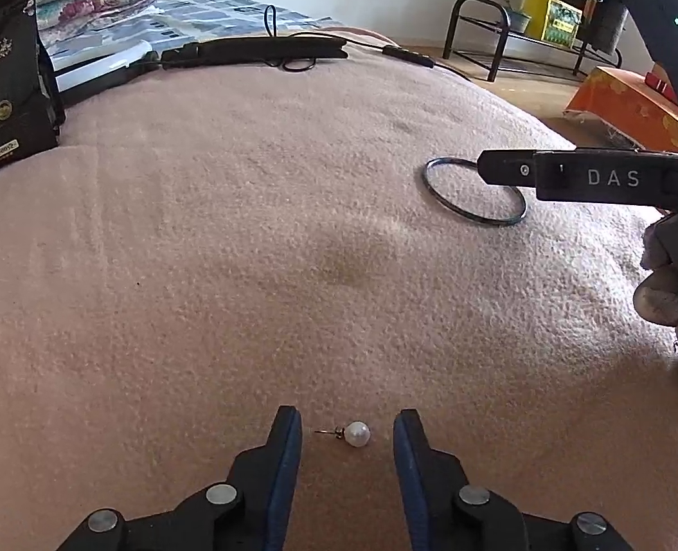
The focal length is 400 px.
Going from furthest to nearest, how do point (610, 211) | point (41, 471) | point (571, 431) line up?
1. point (610, 211)
2. point (571, 431)
3. point (41, 471)

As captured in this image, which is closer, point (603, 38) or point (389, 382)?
point (389, 382)

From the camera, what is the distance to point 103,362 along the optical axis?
13.2 centimetres

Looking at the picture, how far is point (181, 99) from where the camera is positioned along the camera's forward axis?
311 mm

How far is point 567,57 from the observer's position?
2194mm

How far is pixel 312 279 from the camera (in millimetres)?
172

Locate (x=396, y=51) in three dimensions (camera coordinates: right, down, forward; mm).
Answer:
(73, -292, 452)

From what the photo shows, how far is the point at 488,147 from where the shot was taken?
28.8 centimetres

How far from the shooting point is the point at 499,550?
0.054 m

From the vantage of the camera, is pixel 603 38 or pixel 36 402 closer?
pixel 36 402

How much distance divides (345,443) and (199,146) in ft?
0.701

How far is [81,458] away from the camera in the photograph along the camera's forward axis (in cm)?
10.5

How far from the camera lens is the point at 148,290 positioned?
0.159 m

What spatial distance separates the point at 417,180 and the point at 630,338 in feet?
0.510

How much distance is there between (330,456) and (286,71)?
37.8 cm

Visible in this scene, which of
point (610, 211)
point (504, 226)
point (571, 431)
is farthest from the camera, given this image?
point (610, 211)

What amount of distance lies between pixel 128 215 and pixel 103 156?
88 millimetres

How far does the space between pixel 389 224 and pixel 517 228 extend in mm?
80

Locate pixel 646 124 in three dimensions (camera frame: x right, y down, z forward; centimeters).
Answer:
(112.7, -60.4, 106.6)

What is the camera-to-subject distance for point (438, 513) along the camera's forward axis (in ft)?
0.220

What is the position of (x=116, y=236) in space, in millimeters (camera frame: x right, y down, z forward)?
(-115, -23, 182)

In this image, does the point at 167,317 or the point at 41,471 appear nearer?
the point at 41,471

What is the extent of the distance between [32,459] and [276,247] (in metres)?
0.140
